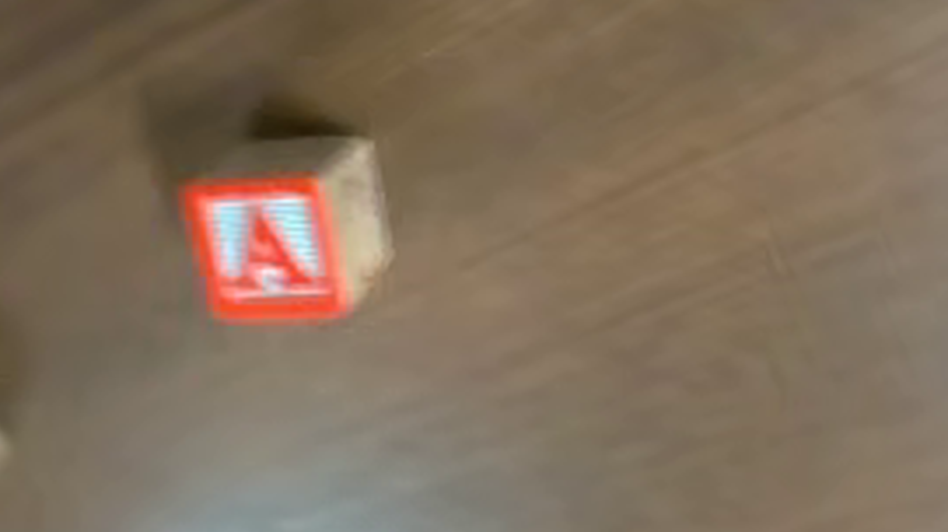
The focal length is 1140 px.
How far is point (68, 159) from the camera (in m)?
0.271
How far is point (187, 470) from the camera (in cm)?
30.6
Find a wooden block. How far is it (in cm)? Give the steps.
Location: (288, 208)
Edges: (198, 245), (381, 216)
Size in pixels = sqrt((381 - 198)^2 + (245 - 216)^2) = 185 px
Real size ≈ 4.0 cm
Distance from the camera = focal length * real size / size in pixels = 1140 * 4.0 / 185 = 24.6 cm
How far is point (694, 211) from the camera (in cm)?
24.7
